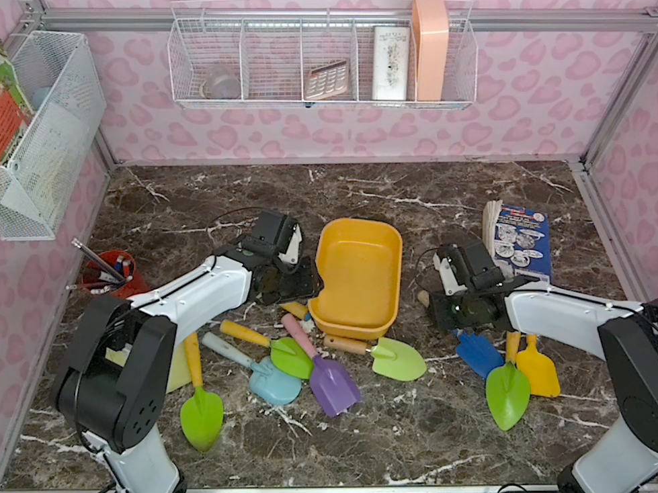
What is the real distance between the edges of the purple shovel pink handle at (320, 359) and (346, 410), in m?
0.095
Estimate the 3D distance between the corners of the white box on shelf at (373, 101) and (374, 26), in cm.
13.8
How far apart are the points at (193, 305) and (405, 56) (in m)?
0.625
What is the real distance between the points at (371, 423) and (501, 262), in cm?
40.5
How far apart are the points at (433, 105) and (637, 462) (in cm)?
63.4
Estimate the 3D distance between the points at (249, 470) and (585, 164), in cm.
103.2
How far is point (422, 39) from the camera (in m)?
0.835
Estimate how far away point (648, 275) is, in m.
1.074
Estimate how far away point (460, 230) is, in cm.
110.2
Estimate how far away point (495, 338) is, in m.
0.938
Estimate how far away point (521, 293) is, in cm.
67.2
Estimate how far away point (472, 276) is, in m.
0.765
